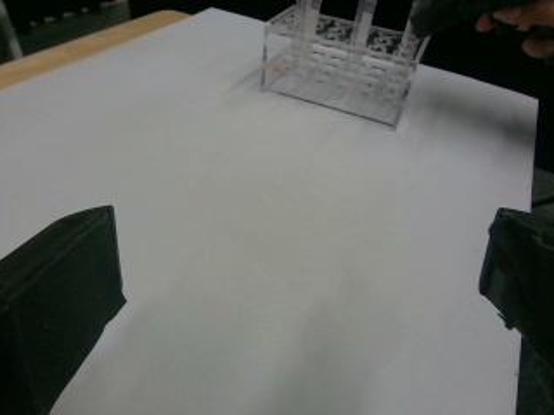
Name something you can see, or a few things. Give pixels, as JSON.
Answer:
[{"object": "clear rack", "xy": [340, 85]}]

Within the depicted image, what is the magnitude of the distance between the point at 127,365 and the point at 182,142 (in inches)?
8.05

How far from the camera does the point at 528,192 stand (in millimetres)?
333

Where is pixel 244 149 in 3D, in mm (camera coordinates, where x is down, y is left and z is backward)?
(-52, 29, -339)

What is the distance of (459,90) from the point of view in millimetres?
474

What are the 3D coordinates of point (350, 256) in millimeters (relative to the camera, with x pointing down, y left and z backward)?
(34, -50, -260)

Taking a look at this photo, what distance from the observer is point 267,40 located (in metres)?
0.382

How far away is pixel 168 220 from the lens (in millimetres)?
267

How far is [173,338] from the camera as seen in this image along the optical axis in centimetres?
20.4

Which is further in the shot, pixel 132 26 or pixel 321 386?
pixel 132 26

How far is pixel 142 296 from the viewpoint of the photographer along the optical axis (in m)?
0.220

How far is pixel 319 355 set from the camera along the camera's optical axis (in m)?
0.206

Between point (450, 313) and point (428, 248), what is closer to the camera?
point (450, 313)

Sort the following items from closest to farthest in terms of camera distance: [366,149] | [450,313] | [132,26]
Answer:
[450,313] → [366,149] → [132,26]

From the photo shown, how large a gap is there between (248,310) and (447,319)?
0.121 m

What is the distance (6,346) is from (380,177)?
1.006 feet

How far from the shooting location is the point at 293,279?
0.791 feet

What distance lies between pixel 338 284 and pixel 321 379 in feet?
0.207
